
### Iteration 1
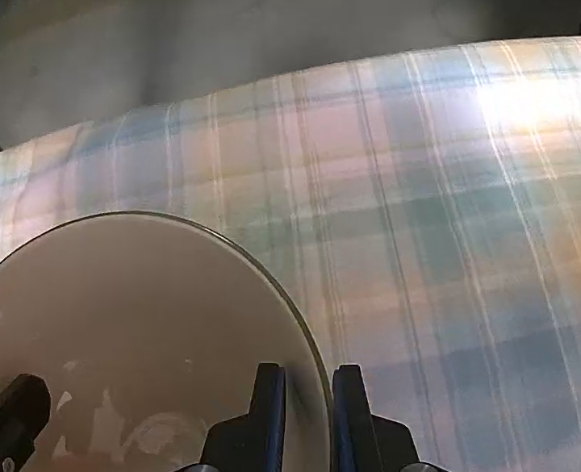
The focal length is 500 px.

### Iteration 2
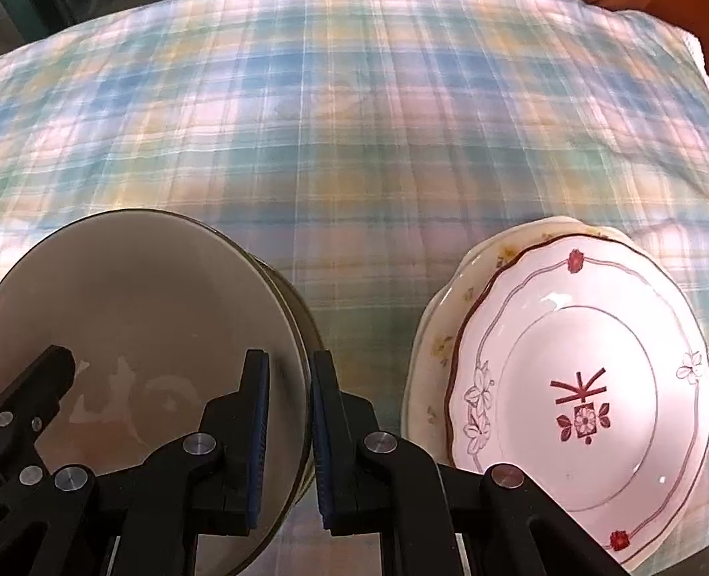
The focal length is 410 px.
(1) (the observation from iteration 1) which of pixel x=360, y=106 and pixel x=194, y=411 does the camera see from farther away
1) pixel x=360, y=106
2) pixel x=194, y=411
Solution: 1
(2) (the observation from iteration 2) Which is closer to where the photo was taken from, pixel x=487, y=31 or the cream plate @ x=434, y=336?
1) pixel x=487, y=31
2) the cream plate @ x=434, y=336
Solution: 2
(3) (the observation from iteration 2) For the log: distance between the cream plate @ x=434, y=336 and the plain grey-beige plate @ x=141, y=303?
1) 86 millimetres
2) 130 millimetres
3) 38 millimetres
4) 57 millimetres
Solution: 2
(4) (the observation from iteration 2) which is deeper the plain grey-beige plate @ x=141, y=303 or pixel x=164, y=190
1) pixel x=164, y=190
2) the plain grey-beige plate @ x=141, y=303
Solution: 1
